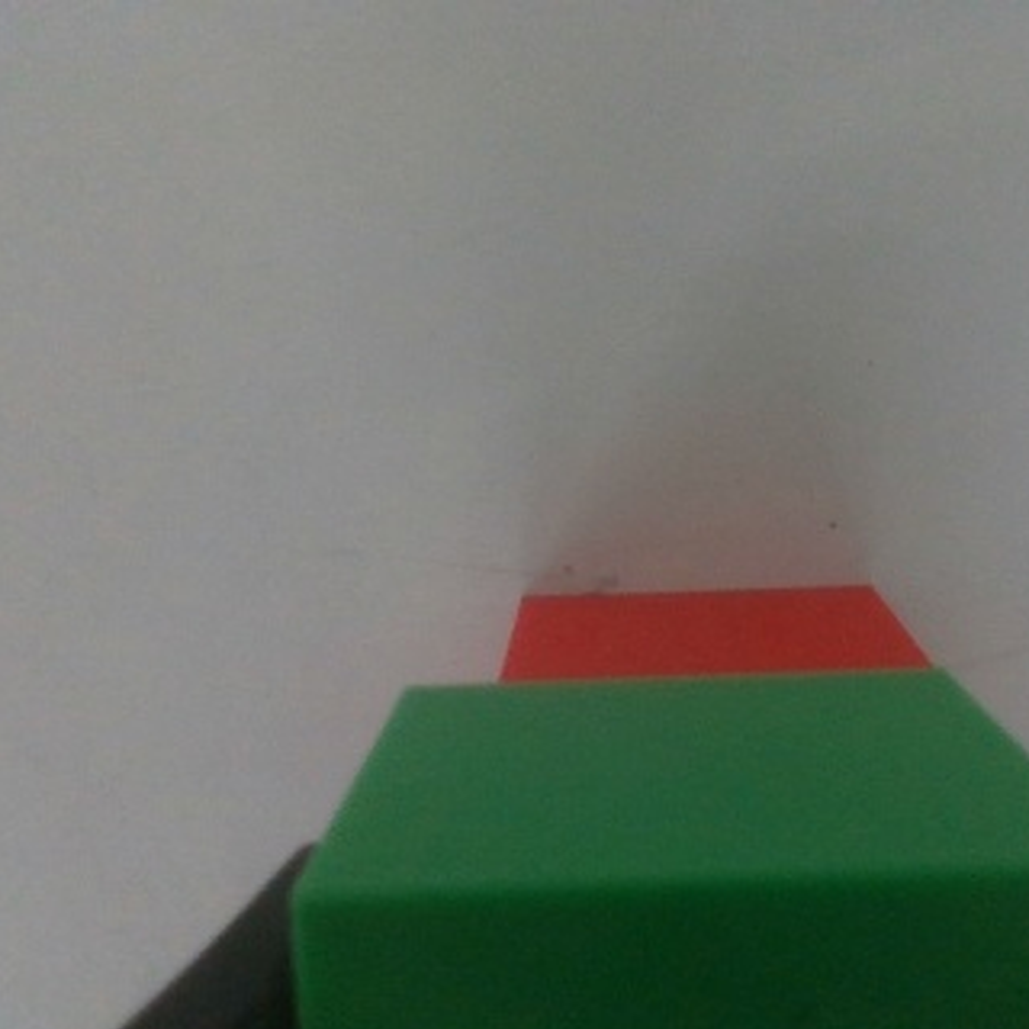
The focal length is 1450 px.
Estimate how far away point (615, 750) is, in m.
0.13
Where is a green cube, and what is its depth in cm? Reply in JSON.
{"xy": [718, 901], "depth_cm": 9.1}
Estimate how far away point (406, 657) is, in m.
0.19
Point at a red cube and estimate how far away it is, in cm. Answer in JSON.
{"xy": [712, 631], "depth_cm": 18.8}
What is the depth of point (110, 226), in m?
0.18
